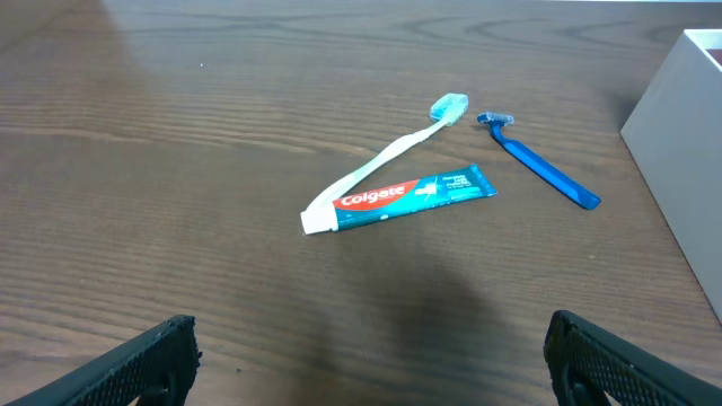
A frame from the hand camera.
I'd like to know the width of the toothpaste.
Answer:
0.022 meters
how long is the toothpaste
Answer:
0.142 meters
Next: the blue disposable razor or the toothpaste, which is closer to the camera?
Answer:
The toothpaste
